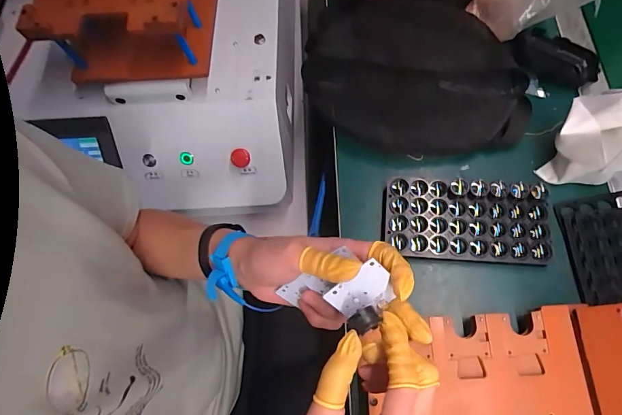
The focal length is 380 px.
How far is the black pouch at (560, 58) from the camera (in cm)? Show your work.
Edges: (510, 45), (598, 76)
Physical size ≈ 13.1 cm
Size in pixels = √((598 - 510)² + (76 - 45)²) = 93 px
Distance = focal length · physical size / size in pixels = 380 · 13.1 / 93 = 53.5 cm
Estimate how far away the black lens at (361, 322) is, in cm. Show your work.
Edges: (348, 329), (378, 312)
Physical size ≈ 2.3 cm
Size in pixels = √((378 - 348)² + (329 - 312)²) = 34 px
Distance = focal length · physical size / size in pixels = 380 · 2.3 / 34 = 25.7 cm
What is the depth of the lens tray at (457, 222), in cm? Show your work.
Edges: (381, 214), (548, 225)
Physical size ≈ 20.2 cm
Size in pixels = √((548 - 381)² + (225 - 214)²) = 167 px
Distance = focal length · physical size / size in pixels = 380 · 20.2 / 167 = 46.0 cm
